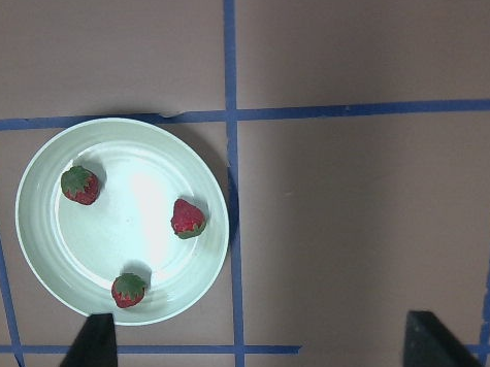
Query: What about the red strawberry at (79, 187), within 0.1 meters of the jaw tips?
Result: no
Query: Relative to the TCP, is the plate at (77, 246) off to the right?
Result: no
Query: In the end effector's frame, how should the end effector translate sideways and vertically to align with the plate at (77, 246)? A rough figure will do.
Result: left by 16 centimeters, down by 6 centimeters
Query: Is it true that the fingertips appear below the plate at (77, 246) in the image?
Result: yes
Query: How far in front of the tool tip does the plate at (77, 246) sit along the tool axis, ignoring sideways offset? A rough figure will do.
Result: 30 centimeters
